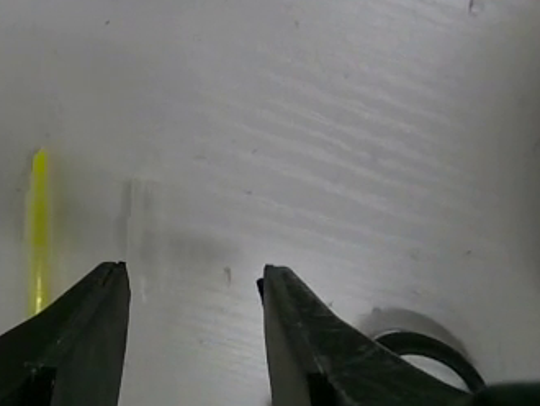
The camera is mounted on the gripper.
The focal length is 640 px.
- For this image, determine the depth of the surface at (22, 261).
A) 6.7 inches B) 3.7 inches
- A) 6.7 inches
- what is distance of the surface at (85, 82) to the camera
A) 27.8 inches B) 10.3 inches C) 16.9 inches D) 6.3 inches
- D) 6.3 inches
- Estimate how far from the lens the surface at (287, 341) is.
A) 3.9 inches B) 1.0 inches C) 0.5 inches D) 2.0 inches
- A) 3.9 inches
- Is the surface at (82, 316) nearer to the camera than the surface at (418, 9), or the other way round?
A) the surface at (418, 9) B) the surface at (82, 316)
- B) the surface at (82, 316)
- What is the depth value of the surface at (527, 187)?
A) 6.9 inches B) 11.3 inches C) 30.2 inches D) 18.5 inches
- A) 6.9 inches
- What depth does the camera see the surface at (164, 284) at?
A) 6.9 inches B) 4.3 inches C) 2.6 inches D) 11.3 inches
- A) 6.9 inches
